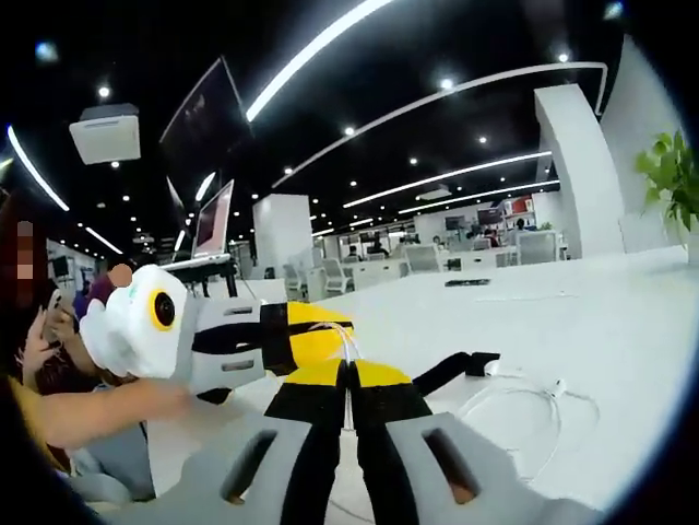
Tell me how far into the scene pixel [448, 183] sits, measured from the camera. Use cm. Roughly 493.7 centimeters
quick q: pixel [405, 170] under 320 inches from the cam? Yes
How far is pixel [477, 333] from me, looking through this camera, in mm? Roughly 286 millimeters
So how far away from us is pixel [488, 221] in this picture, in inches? Roughly 172.5 inches
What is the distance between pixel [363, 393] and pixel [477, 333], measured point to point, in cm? Roughly 28.2 centimeters
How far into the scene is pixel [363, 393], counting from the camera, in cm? Roughly 7.9 centimeters
